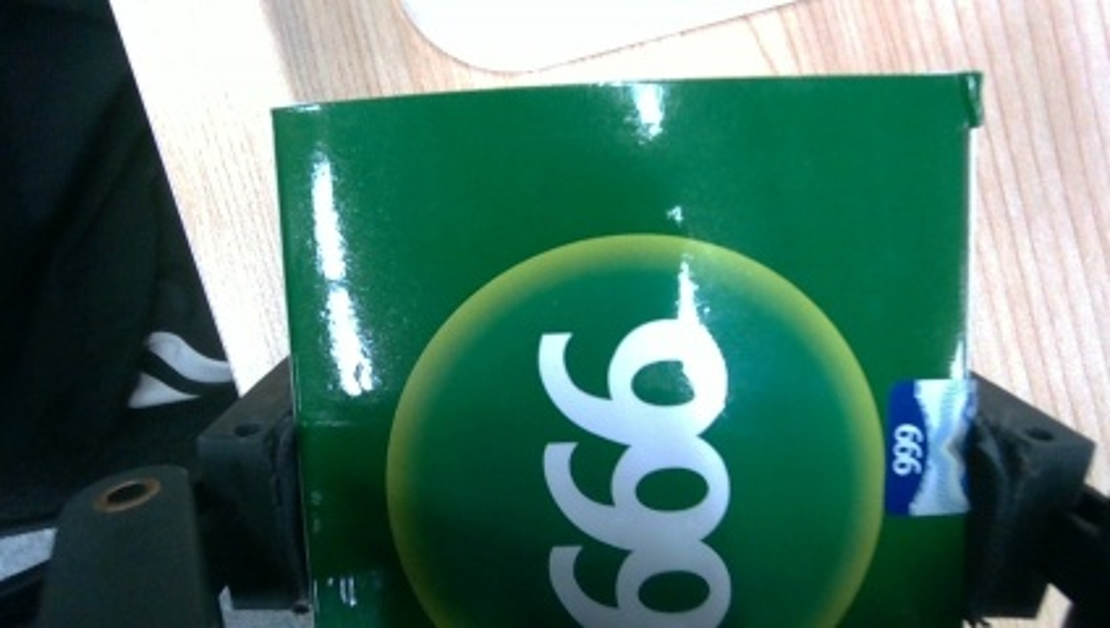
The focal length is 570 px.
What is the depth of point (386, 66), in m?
0.134
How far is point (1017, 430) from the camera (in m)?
0.067
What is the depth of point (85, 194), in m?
0.197
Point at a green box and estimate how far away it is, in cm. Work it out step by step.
Position in the image: (629, 325)
Opposite edges: (292, 358), (965, 349)
Size in the image = √((965 - 292)² + (358 - 349)²) = 673 px
Real size ≈ 7.9 cm
Distance = focal length × real size / size in the image = 570 × 7.9 / 673 = 6.7 cm
